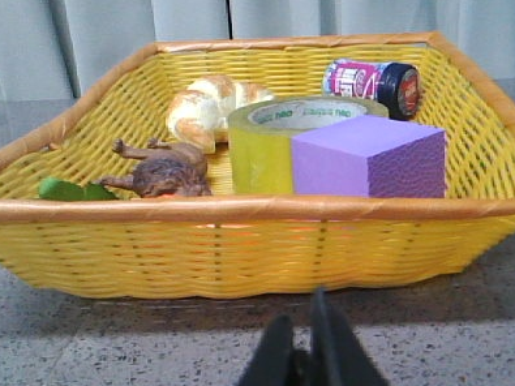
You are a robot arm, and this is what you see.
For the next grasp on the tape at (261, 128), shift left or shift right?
Left.
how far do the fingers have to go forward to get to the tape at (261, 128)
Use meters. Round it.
0.30 meters.
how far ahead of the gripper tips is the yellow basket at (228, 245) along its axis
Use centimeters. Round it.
16 centimeters.
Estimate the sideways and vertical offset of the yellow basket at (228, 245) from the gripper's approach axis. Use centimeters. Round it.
Left: 3 centimeters and down: 5 centimeters.
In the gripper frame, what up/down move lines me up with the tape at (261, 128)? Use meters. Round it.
Down: 0.04 meters.
